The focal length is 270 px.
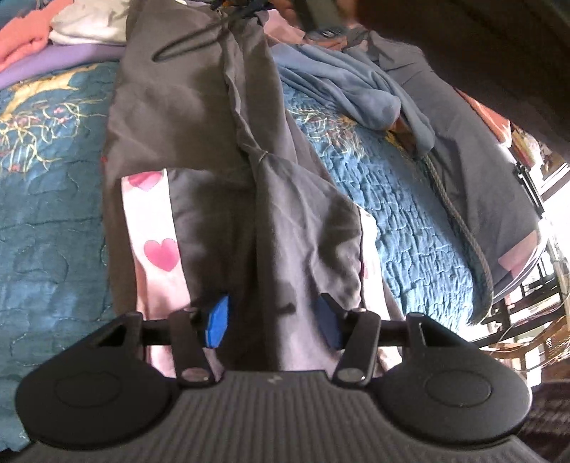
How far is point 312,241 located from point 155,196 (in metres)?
0.108

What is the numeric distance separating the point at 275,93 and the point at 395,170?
0.229m

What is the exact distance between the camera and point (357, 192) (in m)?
0.287

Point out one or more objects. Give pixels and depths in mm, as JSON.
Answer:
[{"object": "grey trousers", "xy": [200, 142], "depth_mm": 197}, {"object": "blue quilted bedspread", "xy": [50, 214], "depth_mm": 137}, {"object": "blue-grey garment", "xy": [338, 86], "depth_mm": 395}]

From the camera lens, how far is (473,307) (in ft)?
1.168

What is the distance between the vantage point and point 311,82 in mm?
361

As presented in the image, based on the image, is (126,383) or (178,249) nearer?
(126,383)

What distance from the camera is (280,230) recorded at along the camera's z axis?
6.51 inches

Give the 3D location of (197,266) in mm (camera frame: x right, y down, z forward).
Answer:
(-45, 19, 153)

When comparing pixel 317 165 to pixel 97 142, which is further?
pixel 317 165

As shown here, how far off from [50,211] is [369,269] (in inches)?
9.73

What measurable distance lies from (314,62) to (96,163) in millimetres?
376

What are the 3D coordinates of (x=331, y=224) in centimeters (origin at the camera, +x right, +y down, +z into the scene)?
(4.4, -0.7, 19.4)

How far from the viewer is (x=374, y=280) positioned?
20.3cm

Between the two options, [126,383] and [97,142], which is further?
[97,142]

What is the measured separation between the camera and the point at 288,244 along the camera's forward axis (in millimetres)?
165

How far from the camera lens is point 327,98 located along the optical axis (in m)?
0.367

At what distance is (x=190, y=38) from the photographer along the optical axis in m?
0.241
